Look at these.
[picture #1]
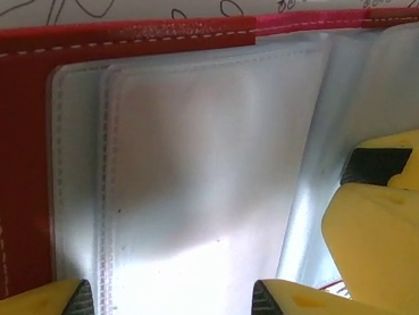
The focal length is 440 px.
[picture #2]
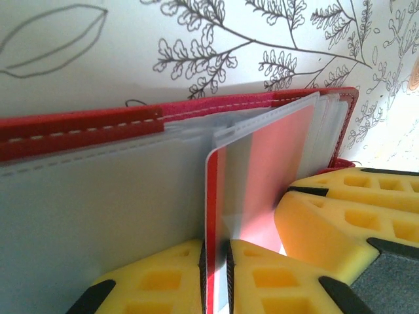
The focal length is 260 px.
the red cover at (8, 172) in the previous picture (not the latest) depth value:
7.4 cm
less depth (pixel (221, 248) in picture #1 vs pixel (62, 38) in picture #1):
Pixel (62, 38) in picture #1
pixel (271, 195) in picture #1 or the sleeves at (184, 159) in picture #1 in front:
The sleeves at (184, 159) in picture #1
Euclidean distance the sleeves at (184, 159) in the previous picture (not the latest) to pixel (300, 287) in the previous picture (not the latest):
3.3 cm
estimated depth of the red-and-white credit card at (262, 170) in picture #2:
9.0 cm
